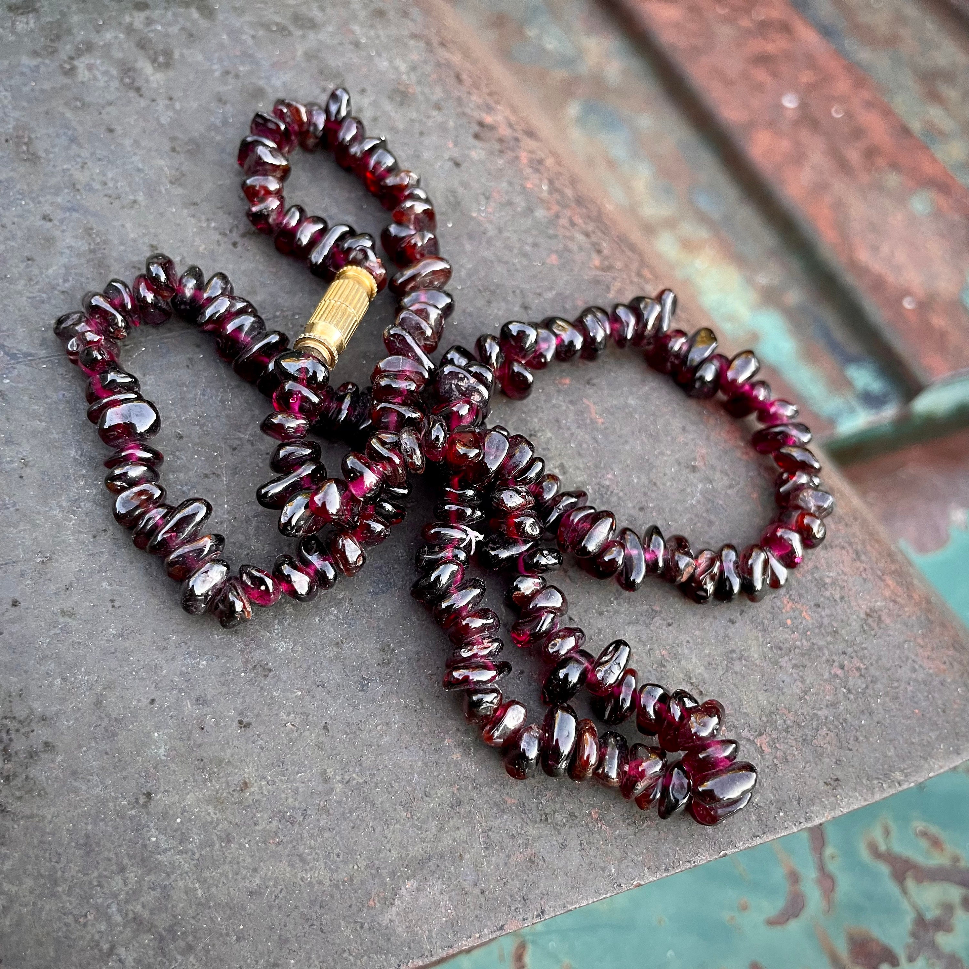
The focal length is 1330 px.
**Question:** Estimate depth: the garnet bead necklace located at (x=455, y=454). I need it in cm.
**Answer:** Roughly 17.5 centimeters.

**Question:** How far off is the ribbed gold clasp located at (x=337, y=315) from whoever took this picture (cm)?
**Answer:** The ribbed gold clasp located at (x=337, y=315) sits about 18.4 centimeters away.

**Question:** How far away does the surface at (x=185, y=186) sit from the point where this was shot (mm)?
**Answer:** Roughly 198 millimeters.

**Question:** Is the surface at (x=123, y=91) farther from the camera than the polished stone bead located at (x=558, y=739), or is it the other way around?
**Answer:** The surface at (x=123, y=91).

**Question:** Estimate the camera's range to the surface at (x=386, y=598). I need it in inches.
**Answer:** Roughly 7.1 inches from the viewpoint.

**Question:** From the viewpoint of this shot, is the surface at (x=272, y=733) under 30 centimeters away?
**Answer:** yep

